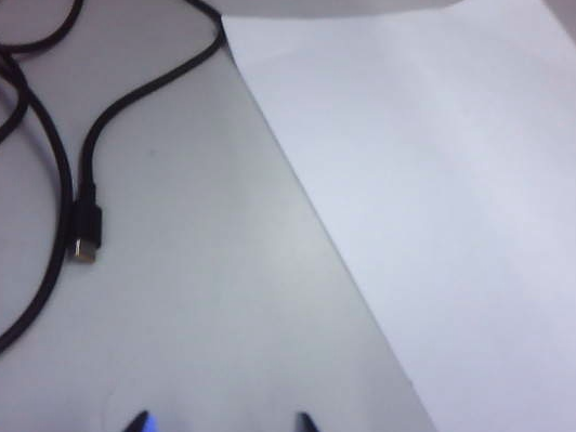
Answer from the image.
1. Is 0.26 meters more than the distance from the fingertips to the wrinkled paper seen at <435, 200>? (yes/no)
yes
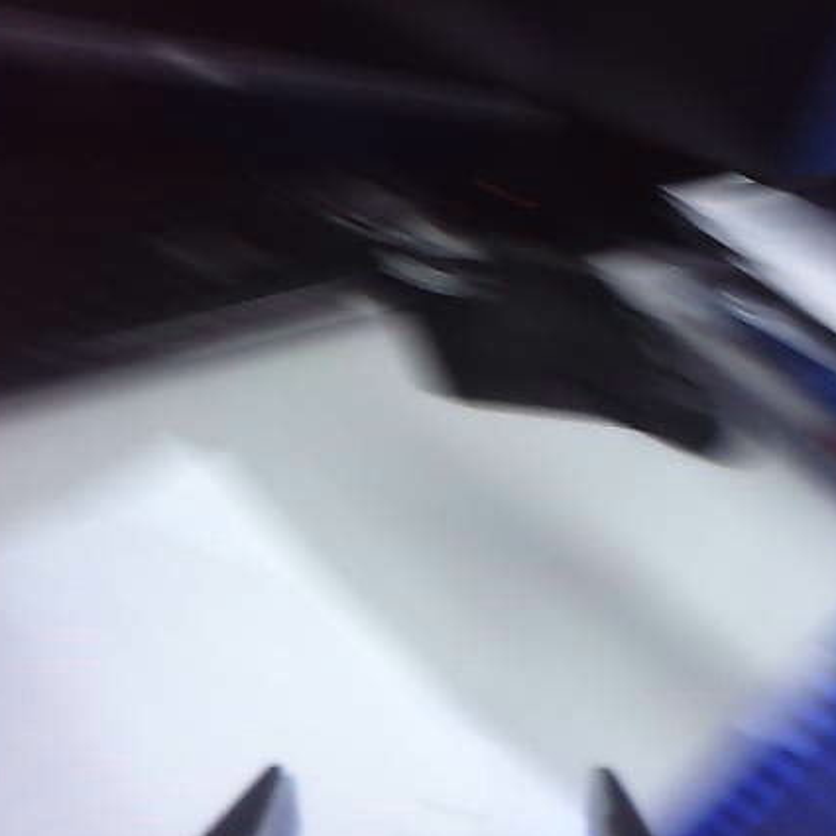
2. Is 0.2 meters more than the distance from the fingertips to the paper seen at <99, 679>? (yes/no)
no
